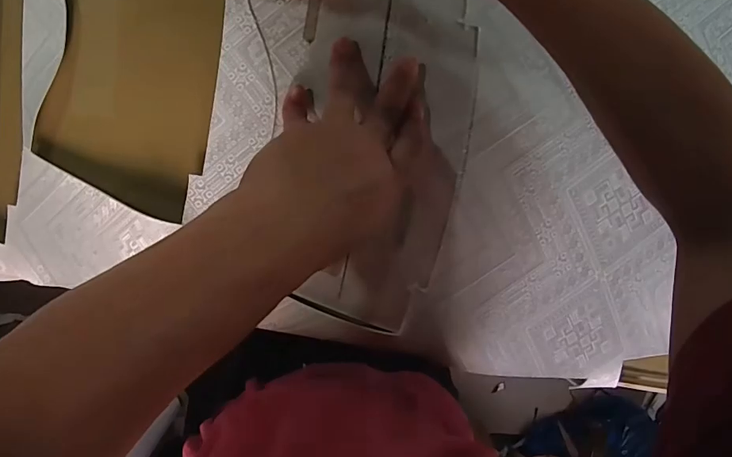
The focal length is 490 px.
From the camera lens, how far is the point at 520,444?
140.7 cm

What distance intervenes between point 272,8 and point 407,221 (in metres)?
0.189

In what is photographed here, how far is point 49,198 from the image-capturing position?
0.362 m

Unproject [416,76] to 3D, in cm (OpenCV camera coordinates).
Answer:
(3.9, -10.8, 33.5)

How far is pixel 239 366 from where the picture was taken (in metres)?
0.508

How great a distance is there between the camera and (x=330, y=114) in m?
0.301

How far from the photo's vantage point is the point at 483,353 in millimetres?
394

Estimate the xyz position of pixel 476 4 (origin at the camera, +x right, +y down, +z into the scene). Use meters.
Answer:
(0.089, -0.167, 0.330)

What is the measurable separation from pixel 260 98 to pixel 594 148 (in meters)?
0.261

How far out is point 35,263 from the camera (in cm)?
37.9

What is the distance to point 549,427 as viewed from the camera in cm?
139.2

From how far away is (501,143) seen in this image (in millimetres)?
355

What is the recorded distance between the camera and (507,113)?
34.9 cm

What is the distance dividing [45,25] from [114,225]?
19.3 cm

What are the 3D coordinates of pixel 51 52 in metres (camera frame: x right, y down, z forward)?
(-0.255, -0.163, 0.333)
